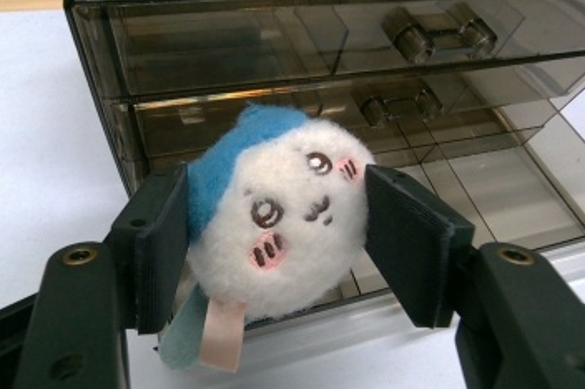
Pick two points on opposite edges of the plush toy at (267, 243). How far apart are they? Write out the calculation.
Physical size ~ 4.2 cm
Edge pixels: (190, 231), (354, 257)
Size in the image = sqrt((354 - 190)**2 + (257 - 231)**2) = 166 px
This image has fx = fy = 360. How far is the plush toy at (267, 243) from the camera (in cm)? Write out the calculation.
Distance from the camera = focal length * physical size / size in the image = 360 * 4.2 / 166 = 9.1 cm
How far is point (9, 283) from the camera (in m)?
0.150
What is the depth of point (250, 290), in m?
0.085
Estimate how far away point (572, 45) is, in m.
0.156
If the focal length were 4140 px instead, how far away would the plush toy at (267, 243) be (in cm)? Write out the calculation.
Distance from the camera = focal length * physical size / size in the image = 4140 * 4.2 / 166 = 104.7 cm
